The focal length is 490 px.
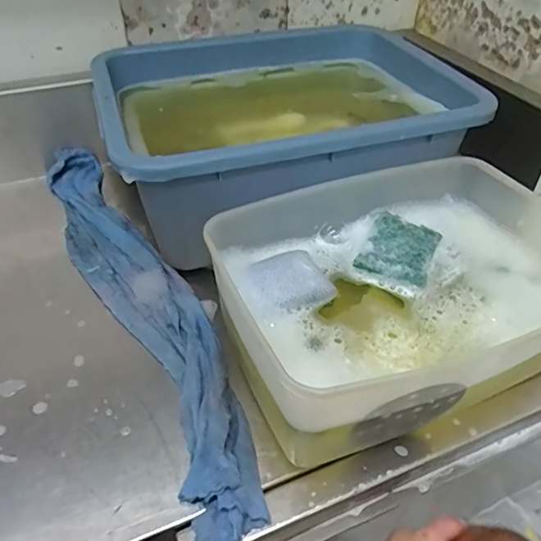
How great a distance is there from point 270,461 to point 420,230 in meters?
0.312

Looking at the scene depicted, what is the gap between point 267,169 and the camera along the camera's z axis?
564 millimetres

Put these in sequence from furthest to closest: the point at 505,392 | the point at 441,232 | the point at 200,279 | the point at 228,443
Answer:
the point at 200,279 > the point at 441,232 > the point at 505,392 > the point at 228,443

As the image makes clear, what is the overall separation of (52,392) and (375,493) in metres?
0.357

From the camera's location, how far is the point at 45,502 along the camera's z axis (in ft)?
1.472

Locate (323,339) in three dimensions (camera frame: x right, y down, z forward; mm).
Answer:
(52, 68, 479)

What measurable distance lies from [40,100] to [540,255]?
2.578 ft

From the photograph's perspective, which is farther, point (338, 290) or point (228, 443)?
point (338, 290)

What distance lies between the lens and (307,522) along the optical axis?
0.454 metres

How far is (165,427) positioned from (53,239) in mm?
508

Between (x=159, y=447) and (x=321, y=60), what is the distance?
2.249 ft

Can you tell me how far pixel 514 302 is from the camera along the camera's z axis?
0.513m

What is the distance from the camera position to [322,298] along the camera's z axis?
517 millimetres

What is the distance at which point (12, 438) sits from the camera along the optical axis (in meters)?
0.492

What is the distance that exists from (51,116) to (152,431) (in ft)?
2.073

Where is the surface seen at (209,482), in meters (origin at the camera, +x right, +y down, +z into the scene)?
(-0.056, 0.193, 0.443)

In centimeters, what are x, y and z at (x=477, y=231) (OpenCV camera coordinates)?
(25.4, -4.8, 59.7)

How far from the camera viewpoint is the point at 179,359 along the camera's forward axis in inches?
21.62

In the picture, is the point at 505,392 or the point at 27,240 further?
the point at 27,240

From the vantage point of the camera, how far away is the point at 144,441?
0.496 m

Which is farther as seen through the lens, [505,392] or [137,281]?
[137,281]

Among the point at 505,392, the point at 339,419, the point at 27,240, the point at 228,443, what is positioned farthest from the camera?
the point at 27,240

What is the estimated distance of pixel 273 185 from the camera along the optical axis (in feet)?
1.940
